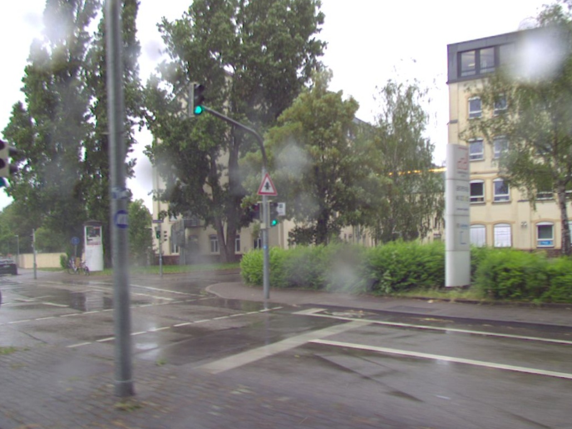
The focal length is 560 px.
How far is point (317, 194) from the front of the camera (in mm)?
29470

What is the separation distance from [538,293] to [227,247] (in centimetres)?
4080

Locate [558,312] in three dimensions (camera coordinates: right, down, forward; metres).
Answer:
(5.84, 2.05, 11.65)

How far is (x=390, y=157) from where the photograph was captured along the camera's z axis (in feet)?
119

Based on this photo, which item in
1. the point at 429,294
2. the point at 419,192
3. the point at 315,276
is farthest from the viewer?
the point at 419,192

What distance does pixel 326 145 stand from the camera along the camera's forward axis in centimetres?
2974

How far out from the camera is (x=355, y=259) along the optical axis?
58.2 ft

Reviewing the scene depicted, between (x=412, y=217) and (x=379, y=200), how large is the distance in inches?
228

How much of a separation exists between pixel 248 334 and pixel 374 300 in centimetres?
615

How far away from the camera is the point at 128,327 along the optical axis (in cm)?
1166

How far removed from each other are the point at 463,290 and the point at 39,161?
140 feet

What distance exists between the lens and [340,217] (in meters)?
28.5

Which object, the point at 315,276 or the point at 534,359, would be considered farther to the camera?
the point at 315,276

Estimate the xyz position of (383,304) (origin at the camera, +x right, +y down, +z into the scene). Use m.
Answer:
(2.61, 2.33, 14.70)

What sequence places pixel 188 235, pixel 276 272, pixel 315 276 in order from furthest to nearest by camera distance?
pixel 188 235
pixel 276 272
pixel 315 276

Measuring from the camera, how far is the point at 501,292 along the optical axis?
13.9m

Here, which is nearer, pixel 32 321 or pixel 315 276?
pixel 32 321

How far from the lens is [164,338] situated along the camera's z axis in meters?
9.86

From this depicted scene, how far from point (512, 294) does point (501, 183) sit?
35.6 feet

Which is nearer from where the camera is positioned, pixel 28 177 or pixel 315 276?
pixel 315 276

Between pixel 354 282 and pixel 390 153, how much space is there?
67.7 feet

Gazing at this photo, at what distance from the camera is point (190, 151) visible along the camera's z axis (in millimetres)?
46973

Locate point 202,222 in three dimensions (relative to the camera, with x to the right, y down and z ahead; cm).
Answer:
(-786, 77, 5269)
